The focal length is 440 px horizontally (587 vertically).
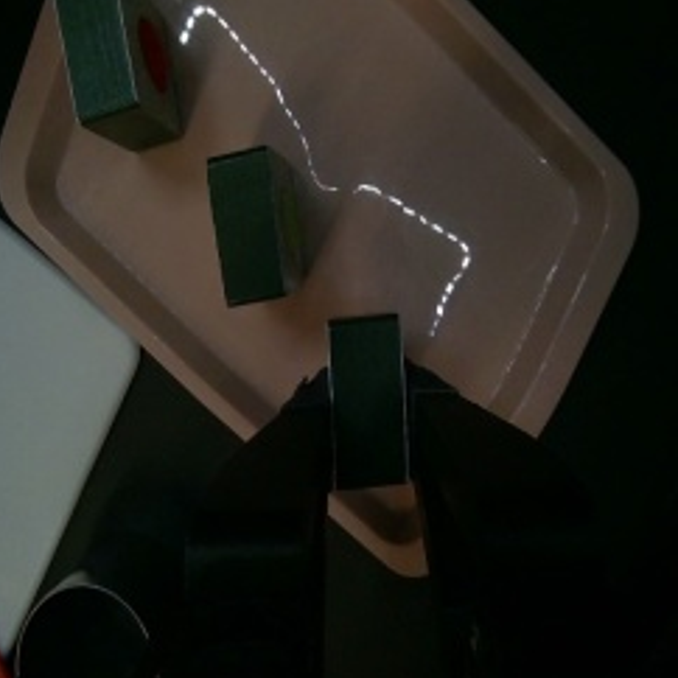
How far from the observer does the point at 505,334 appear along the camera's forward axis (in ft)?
0.573

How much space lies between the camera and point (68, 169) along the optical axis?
0.173 m

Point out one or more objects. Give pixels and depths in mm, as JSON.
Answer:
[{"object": "white board", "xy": [40, 371], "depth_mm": 180}, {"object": "pink tray", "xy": [516, 203], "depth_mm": 170}]

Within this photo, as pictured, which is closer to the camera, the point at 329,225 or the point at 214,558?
the point at 214,558

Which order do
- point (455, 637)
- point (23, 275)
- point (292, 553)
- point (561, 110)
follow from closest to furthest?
point (292, 553), point (455, 637), point (561, 110), point (23, 275)

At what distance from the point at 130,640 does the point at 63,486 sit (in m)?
0.056

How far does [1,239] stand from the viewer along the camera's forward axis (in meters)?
0.176

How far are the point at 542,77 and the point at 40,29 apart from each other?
18.8 cm

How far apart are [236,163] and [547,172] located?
118 mm

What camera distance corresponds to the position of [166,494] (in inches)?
7.32

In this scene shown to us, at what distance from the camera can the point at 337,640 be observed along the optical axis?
0.634ft

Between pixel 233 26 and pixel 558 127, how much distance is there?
0.409 ft

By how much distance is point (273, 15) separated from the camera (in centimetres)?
16.6

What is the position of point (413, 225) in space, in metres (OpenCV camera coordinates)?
(0.029, -0.033, 0.172)

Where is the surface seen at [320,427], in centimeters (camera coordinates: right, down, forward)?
(-0.4, 1.5, 10.3)

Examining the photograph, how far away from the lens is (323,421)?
0.106 meters

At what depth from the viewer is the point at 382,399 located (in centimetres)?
9.9

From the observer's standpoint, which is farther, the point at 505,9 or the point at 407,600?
the point at 407,600
